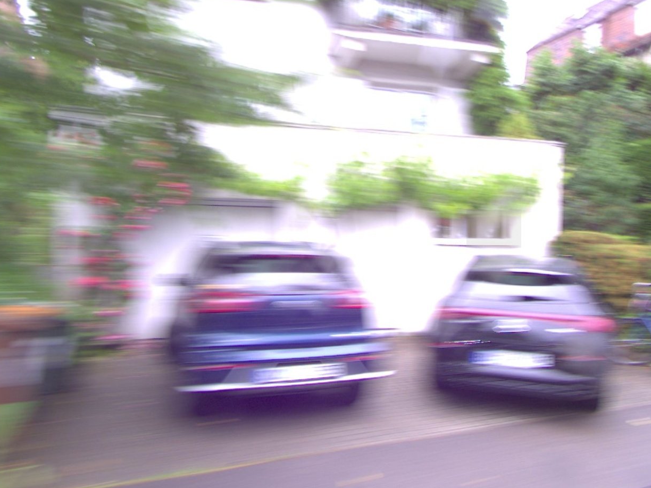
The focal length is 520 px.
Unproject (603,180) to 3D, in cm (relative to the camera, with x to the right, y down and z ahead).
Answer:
(580, -127, 1084)

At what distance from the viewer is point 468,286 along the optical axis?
4.89 m

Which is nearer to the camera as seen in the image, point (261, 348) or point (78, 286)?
point (261, 348)

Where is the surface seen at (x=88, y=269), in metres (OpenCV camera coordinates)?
(-3.64, 0.39, 8.11)

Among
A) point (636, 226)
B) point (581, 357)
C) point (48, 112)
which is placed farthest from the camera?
point (636, 226)

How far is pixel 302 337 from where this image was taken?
13.9 feet

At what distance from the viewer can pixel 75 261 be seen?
8.04 meters

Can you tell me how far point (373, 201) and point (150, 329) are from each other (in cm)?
420

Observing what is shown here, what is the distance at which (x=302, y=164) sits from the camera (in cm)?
872

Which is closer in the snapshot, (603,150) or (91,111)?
(91,111)

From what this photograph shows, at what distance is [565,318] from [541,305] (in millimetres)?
231

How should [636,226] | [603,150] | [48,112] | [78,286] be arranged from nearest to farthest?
[48,112] < [78,286] < [636,226] < [603,150]

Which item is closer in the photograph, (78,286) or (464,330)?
(464,330)

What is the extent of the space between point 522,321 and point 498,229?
589 cm

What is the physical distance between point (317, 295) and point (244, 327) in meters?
0.64

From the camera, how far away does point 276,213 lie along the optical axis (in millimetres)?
8982

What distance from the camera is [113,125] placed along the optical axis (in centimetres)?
284

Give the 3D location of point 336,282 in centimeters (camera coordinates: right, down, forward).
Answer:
(10, 32, 455)

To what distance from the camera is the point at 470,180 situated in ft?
30.9

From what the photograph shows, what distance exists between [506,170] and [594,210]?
4.90m

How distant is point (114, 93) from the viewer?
262 cm

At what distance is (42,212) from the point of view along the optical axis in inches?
319

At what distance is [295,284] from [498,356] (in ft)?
6.20
